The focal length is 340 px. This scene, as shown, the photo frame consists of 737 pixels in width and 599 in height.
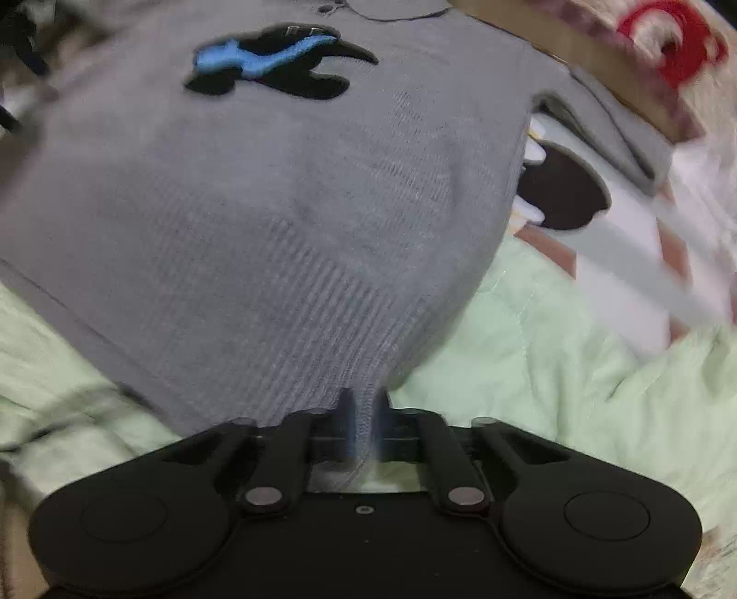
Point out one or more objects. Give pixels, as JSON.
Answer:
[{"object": "pale green sheet", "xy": [552, 350]}]

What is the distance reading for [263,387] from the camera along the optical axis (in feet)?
0.451

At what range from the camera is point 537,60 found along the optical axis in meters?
0.381

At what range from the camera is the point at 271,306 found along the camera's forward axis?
148mm

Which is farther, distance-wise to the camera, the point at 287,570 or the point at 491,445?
the point at 491,445

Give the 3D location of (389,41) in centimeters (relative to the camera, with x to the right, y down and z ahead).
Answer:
(3.0, -34.7, 31.8)

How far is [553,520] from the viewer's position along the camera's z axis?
45 mm

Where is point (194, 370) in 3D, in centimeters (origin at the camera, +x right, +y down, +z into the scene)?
(-7.9, 2.4, 14.1)

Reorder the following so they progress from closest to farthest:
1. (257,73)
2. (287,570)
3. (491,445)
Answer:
(287,570) → (491,445) → (257,73)

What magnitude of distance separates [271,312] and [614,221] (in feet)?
1.209

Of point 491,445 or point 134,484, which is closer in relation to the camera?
point 134,484

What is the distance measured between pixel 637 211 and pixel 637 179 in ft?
0.209

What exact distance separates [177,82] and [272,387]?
1.058 ft

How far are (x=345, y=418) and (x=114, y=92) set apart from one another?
411 mm

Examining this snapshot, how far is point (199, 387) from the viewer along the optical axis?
5.44 inches

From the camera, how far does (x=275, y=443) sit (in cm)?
7.7

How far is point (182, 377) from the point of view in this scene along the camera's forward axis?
14.0 cm

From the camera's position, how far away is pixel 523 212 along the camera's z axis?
0.260 m
